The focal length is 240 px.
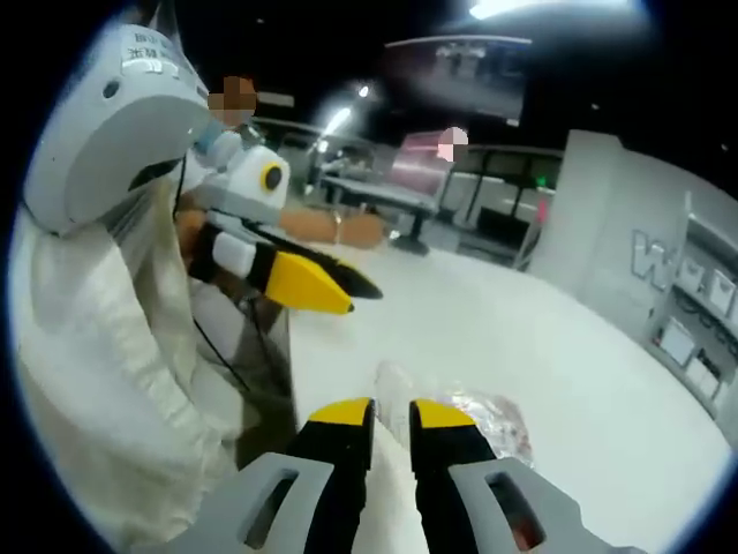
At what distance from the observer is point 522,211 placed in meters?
3.103

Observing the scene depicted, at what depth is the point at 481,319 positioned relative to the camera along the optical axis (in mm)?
355

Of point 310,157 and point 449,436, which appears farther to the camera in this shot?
point 310,157

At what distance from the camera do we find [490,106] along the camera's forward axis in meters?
0.490

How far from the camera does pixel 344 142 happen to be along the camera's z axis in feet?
12.646

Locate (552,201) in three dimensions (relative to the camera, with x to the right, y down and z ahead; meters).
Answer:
(2.001, -1.015, 2.275)

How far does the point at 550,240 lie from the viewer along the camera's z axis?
231.7 centimetres

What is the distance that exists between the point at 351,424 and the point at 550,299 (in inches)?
32.57

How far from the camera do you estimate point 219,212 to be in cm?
14.3

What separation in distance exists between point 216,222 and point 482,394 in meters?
0.260

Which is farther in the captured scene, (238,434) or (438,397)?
(238,434)

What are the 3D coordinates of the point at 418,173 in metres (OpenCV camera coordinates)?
(0.107, -0.364, 0.724)

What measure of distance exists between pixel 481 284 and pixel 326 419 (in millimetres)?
543

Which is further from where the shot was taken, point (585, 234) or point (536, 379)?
point (585, 234)

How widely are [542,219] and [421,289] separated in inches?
109.83

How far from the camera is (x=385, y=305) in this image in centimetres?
30.7

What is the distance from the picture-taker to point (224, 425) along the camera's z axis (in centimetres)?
20.4
